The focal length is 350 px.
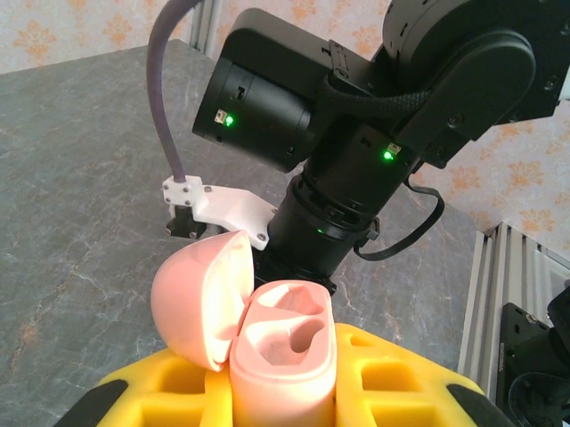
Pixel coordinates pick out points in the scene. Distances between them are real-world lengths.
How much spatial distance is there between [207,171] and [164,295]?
0.42 metres

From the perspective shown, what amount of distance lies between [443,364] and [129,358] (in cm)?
33.0

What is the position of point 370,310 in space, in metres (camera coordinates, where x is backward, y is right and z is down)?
(-0.411, 0.105, 0.113)

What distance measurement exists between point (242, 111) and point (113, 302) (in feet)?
0.79

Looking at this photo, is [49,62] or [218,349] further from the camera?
[49,62]

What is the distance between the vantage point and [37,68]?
51.8 cm

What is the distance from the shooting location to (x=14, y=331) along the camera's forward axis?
10.98 inches

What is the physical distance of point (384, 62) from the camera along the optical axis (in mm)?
205

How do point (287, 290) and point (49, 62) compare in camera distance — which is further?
point (49, 62)

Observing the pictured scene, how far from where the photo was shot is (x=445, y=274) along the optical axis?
0.50m

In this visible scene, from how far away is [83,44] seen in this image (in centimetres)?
56.6

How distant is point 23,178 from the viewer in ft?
1.24

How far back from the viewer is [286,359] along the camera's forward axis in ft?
0.23

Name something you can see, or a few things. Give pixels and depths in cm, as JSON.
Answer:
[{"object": "pink charging case", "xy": [283, 351], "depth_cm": 7.4}]

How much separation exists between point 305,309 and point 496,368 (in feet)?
1.47

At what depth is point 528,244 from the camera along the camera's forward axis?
62.7 centimetres

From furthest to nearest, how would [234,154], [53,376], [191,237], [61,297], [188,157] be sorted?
[234,154] → [188,157] → [61,297] → [53,376] → [191,237]

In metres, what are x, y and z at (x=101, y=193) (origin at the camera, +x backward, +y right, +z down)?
(-0.400, -0.205, -0.024)
